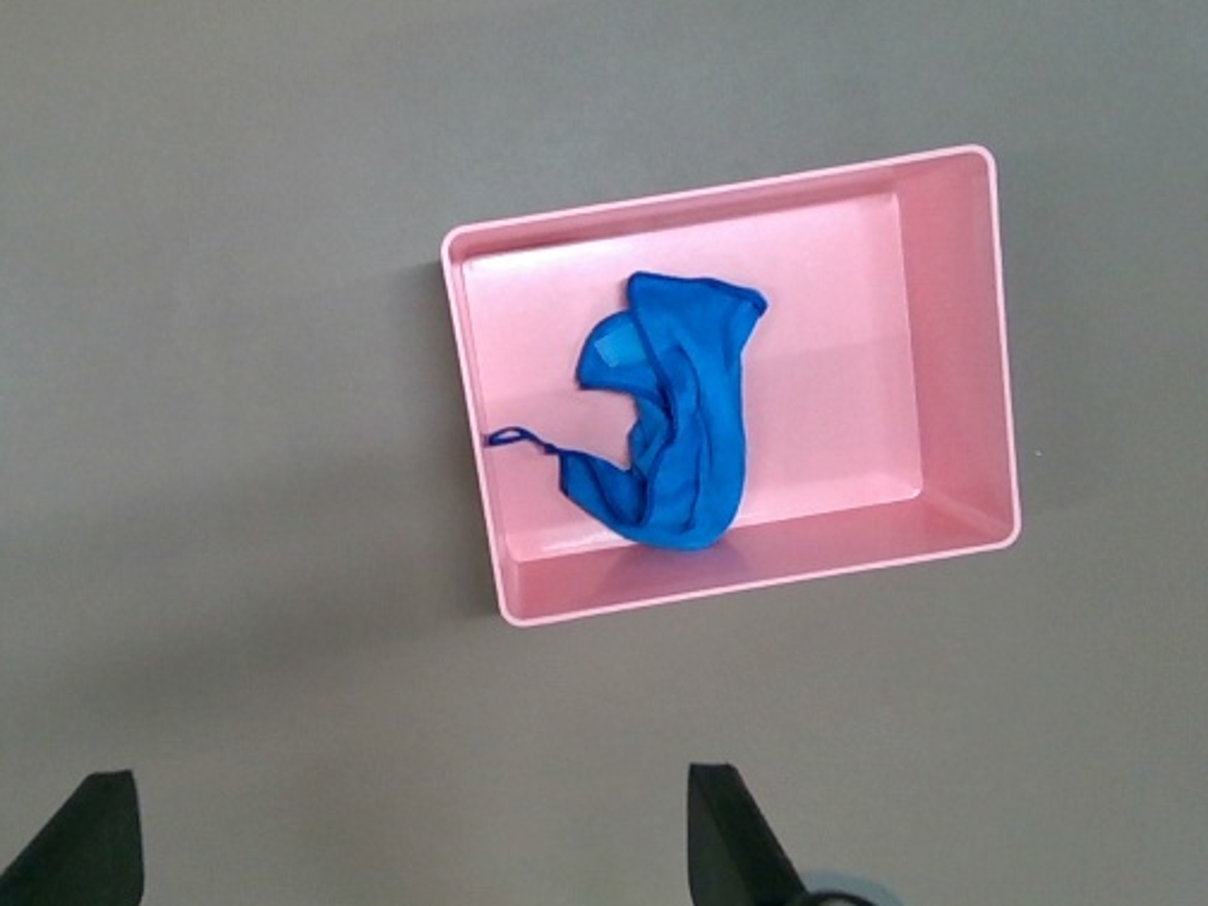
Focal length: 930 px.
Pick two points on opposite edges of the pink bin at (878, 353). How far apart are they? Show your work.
Actual size ≈ 33.4 cm
Edge pixels: (472, 429), (1004, 345)
Apparent size = sqrt((1004 - 472)^2 + (429 - 345)^2) = 539 px
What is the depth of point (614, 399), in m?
0.645
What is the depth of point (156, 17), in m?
0.602
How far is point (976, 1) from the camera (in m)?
0.605
